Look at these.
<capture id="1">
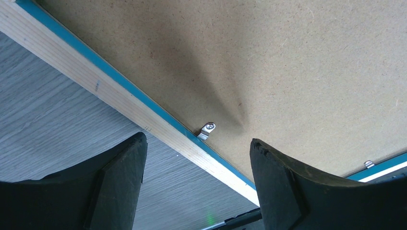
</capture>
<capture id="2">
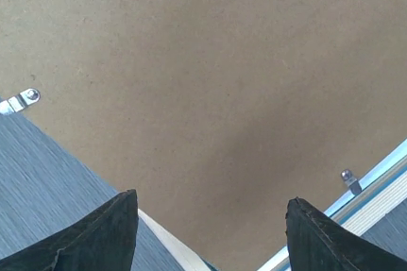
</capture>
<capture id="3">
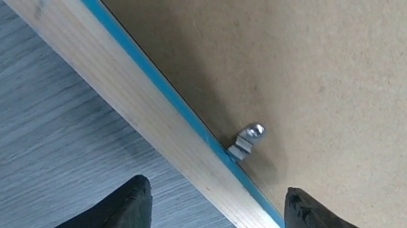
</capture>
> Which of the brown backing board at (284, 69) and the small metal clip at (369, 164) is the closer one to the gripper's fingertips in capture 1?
brown backing board
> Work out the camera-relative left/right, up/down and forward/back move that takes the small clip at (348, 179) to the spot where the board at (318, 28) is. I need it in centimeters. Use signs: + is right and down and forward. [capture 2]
-3.4, -9.2, -5.0
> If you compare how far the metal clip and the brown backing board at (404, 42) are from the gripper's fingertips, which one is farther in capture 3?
brown backing board
